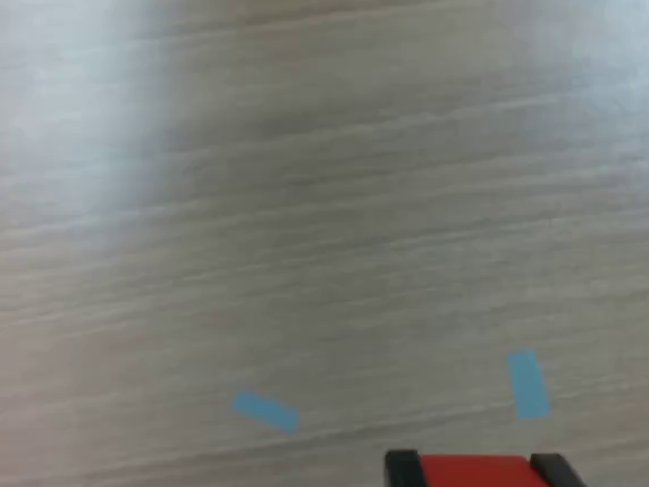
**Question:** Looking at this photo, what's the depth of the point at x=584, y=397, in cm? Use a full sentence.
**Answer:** From the lens, the point at x=584, y=397 is about 24.6 cm away.

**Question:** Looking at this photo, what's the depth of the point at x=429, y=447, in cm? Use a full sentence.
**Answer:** From the lens, the point at x=429, y=447 is about 24.5 cm away.

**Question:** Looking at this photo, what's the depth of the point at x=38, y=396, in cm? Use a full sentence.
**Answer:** From the lens, the point at x=38, y=396 is about 23.8 cm away.

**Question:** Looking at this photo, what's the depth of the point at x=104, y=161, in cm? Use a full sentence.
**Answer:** From the lens, the point at x=104, y=161 is about 23.5 cm away.

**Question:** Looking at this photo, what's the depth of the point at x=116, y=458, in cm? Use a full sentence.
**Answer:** From the lens, the point at x=116, y=458 is about 24.0 cm away.

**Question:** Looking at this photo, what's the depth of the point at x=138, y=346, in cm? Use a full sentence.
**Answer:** From the lens, the point at x=138, y=346 is about 23.9 cm away.

